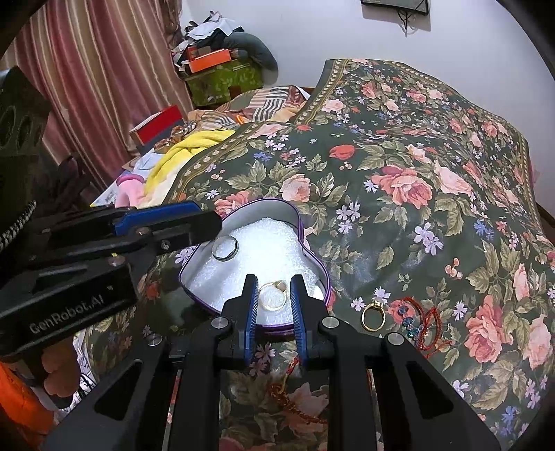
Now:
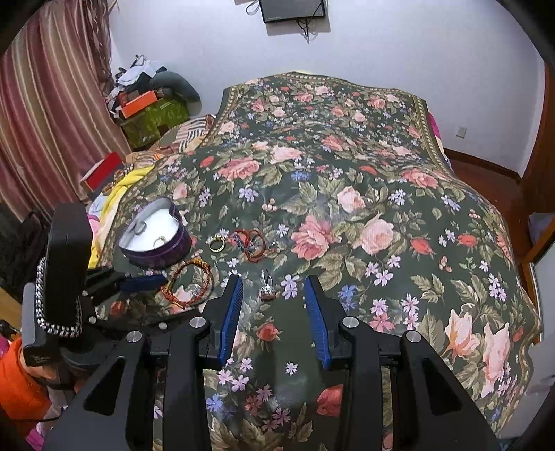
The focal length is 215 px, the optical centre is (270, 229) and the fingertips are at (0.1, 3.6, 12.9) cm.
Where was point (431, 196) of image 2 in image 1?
out of view
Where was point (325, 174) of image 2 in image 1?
[506, 238]
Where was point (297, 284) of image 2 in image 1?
[465, 395]
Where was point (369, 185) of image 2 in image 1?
[531, 264]
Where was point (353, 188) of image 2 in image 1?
[524, 266]
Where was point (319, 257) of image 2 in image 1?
[492, 362]
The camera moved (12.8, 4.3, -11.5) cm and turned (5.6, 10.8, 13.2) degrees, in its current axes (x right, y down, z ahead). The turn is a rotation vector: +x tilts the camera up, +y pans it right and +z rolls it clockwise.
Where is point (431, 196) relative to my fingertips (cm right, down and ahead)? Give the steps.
Same point in image 1: out of view, so can't triangulate
Estimated depth ~ 19.3 cm
Right of the camera ~ 18.4 cm
Down from the camera ~ -3.8 cm
Offset = (right, down, depth) - fingertips = (18.4, -3.8, 19.3) - (0.1, 3.6, 12.9) = (18.3, -7.4, 6.4) cm
Between the fingers? no
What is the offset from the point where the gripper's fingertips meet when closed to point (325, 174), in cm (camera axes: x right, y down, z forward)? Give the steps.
Same point in image 1: (506, 238)
Lens distortion: too large to triangulate
Estimated depth ~ 26.5 cm
Right of the camera ~ 7.1 cm
Down from the camera ~ -7.1 cm
Offset = (right, down, depth) - fingertips = (7.1, -7.1, 26.5) - (0.1, 3.6, 12.9) = (7.0, -10.7, 13.6) cm
Between the fingers? no
